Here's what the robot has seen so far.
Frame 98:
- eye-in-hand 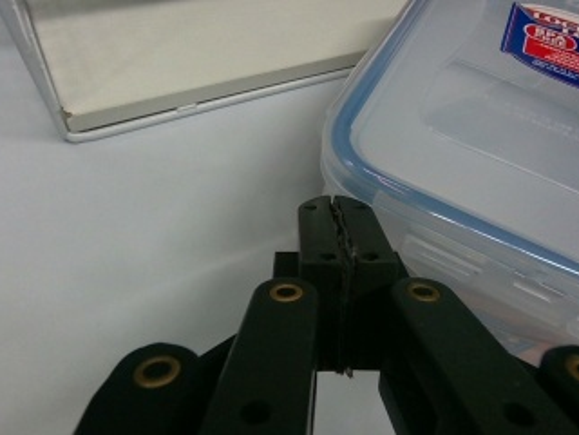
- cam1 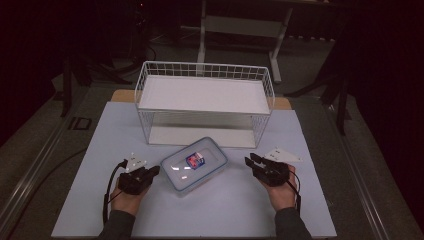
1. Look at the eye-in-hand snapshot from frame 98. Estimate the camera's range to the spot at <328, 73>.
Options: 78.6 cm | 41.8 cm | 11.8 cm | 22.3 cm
22.3 cm
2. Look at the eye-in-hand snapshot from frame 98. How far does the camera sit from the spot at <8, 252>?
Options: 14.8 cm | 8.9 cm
14.8 cm
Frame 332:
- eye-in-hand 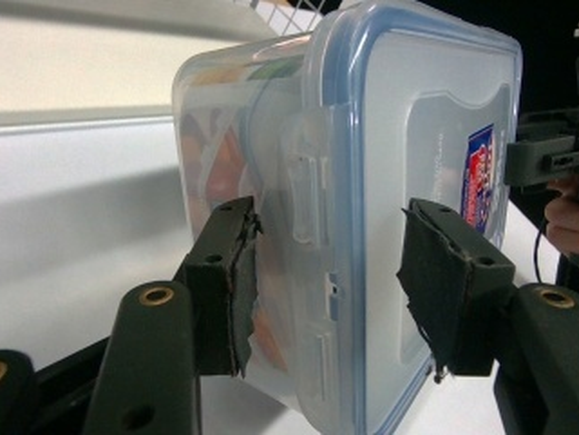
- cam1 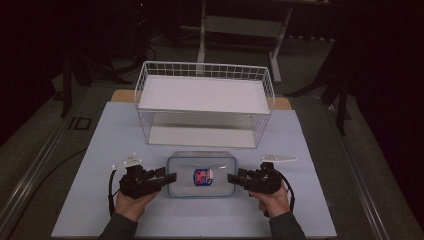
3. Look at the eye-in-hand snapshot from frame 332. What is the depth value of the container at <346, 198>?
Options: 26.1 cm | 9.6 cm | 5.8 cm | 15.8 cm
9.6 cm
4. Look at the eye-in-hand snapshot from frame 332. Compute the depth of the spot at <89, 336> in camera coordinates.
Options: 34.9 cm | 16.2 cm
16.2 cm
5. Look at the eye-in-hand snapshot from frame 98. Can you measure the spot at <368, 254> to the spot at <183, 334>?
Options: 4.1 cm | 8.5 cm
8.5 cm
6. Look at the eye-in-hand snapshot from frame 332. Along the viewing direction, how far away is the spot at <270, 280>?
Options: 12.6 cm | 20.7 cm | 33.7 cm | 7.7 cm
12.6 cm
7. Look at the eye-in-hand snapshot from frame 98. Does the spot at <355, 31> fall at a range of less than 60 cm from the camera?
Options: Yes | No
Yes
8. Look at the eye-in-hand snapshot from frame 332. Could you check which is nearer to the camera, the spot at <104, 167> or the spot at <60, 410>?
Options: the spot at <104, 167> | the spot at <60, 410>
the spot at <60, 410>
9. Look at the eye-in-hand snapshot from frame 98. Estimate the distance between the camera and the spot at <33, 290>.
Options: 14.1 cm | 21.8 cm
14.1 cm
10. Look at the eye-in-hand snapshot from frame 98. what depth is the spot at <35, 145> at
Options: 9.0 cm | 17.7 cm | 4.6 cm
17.7 cm
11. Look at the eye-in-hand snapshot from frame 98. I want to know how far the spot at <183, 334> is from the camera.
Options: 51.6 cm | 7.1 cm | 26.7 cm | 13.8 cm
13.8 cm
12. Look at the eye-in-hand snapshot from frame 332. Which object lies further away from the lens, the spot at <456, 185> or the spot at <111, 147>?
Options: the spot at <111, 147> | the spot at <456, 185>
the spot at <111, 147>
